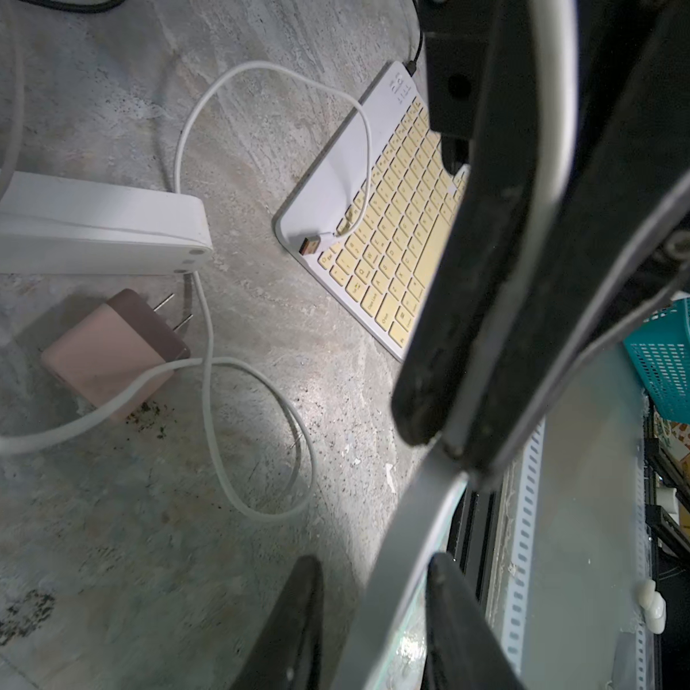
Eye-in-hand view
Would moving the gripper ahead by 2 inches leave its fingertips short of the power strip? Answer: Yes
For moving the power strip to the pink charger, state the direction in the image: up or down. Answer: Down
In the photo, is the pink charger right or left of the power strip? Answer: Right
